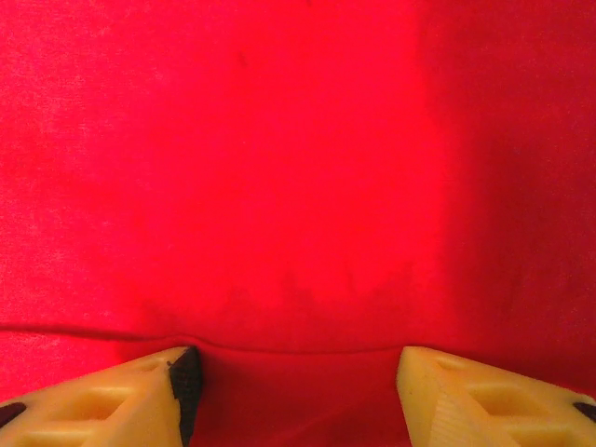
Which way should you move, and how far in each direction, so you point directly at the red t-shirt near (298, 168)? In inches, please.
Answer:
left by 0.0, up by 1.9
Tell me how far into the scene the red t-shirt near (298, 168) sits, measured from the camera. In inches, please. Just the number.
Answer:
3.4
